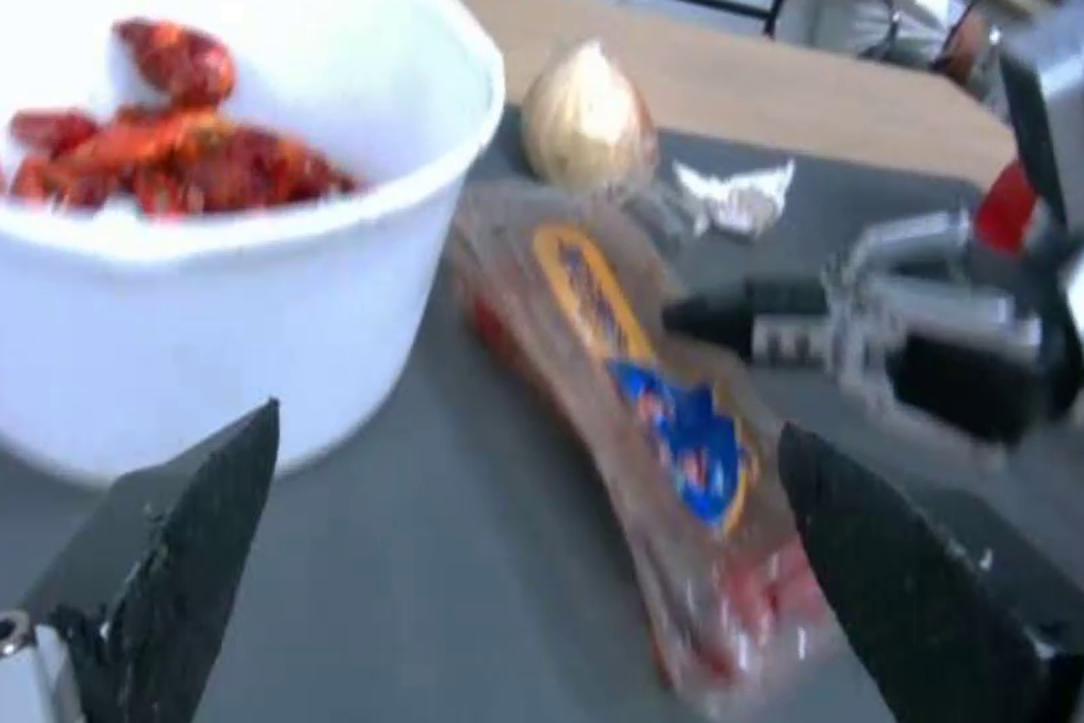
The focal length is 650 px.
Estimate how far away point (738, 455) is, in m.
0.233
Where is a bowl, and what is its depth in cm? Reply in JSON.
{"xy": [106, 338], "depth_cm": 16.7}
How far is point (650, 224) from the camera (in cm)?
39.0
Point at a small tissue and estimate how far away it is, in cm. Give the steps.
Position in the image: (742, 204)
Opposite edges: (680, 201), (785, 199)
Size in the image = sqrt((785 - 680)^2 + (201 - 199)^2) = 105 px
Physical size: about 6.4 cm
Distance from the camera = focal length * physical size / size in the image = 650 * 6.4 / 105 = 39.6 cm
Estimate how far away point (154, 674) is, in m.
0.085
